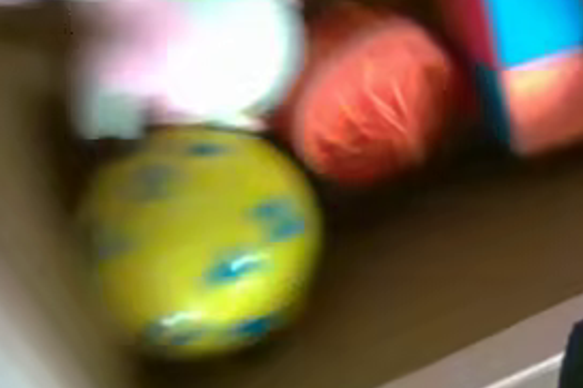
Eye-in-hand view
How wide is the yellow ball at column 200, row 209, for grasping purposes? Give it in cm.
6 centimeters.
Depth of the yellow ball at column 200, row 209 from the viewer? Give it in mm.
184 millimeters.
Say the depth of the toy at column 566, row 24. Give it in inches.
7 inches.
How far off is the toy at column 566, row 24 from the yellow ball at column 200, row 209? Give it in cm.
11 centimeters.
